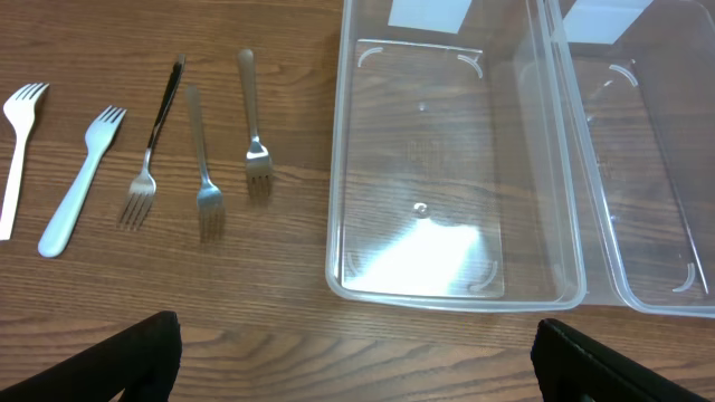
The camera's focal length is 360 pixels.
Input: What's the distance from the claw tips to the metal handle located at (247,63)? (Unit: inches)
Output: 15.1 inches away.
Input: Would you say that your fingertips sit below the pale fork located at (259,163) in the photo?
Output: Yes.
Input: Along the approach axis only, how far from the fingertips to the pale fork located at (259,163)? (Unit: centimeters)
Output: 27.0 centimeters forward.
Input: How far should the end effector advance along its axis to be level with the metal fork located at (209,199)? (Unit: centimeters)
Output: 24.4 centimeters ahead.
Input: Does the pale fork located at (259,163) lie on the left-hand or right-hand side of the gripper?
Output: Left for the pale fork located at (259,163).
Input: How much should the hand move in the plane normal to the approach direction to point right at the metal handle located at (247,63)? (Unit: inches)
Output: Aligning the claw with the metal handle located at (247,63) in the gripper's own frame takes 4.9 inches left and 1.3 inches up.
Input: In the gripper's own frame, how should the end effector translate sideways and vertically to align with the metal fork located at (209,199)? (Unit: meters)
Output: In the gripper's frame, pointing the fingers straight at the metal fork located at (209,199) calls for a shift of 0.144 meters left and 0.079 meters down.
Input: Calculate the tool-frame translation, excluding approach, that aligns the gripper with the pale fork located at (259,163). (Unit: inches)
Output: To line the gripper up with the pale fork located at (259,163) in its own frame, it should move 3.9 inches left and 2.1 inches down.
